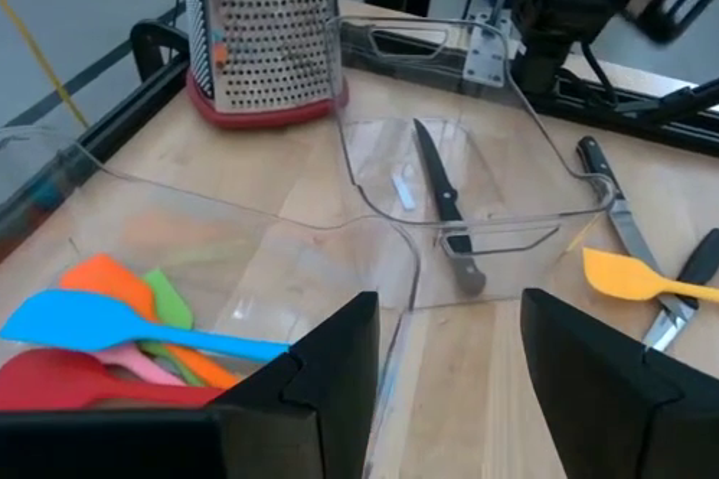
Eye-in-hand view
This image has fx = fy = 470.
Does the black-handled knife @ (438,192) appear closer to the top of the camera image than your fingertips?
yep
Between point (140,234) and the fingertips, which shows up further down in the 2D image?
the fingertips
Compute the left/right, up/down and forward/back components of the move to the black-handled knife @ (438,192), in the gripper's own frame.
2.1 centimetres right, then 6.2 centimetres down, then 31.0 centimetres forward
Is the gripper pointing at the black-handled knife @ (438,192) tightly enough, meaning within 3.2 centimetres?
nope
